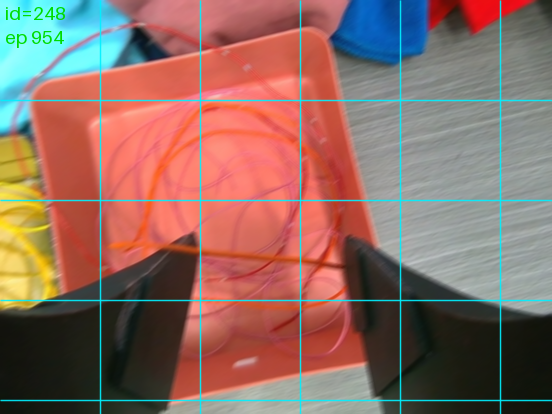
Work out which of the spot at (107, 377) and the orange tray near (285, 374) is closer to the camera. The spot at (107, 377).
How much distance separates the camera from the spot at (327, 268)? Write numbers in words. Twenty-five centimetres.
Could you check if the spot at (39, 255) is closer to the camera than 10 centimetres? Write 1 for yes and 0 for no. 0
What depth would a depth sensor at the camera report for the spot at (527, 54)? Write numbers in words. Twenty-six centimetres.
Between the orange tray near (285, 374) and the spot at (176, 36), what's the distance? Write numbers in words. Twenty-one centimetres.
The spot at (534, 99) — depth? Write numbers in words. Twenty-six centimetres.
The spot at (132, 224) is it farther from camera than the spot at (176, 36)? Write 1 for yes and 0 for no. 1
